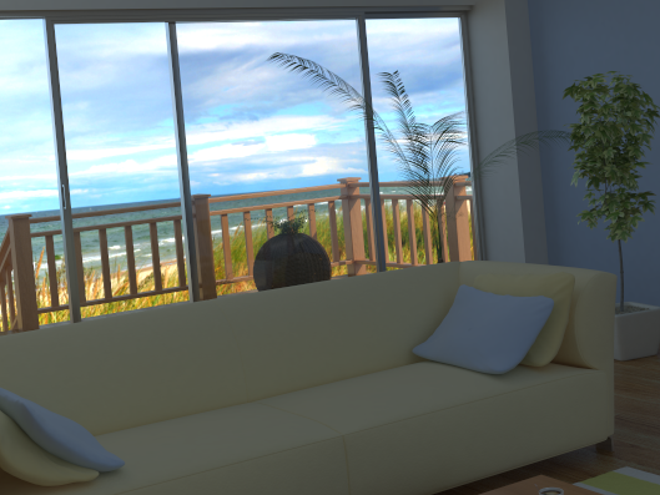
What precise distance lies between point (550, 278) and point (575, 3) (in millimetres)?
3476

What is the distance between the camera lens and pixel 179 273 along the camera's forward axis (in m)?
6.42

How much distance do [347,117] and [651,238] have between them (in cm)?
201

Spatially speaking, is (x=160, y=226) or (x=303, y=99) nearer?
(x=160, y=226)

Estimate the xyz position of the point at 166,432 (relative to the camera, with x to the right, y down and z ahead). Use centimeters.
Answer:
(-49, 55, 341)

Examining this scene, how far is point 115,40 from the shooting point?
6149 millimetres

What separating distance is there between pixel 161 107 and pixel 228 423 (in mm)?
3224

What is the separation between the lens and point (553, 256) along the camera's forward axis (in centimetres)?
734

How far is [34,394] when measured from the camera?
3493 millimetres

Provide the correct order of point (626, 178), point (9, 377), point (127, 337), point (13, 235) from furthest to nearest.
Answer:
point (13, 235) → point (626, 178) → point (127, 337) → point (9, 377)

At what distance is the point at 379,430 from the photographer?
11.1 feet

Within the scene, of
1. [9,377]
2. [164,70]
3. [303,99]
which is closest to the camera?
[9,377]

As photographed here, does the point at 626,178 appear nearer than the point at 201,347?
No

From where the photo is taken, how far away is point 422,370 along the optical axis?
3914 mm

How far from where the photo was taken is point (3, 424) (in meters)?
2.94

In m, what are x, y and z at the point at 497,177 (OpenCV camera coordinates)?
(1.13, -0.47, 7.42)

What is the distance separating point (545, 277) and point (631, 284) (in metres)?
3.07

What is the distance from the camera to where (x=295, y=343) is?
3.97 metres

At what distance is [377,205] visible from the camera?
7.08 m

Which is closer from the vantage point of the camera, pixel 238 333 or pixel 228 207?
pixel 238 333

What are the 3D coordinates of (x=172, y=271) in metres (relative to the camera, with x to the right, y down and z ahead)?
(-0.90, 0.13, 6.40)

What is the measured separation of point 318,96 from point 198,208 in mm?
1064

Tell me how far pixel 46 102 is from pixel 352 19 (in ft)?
20.7
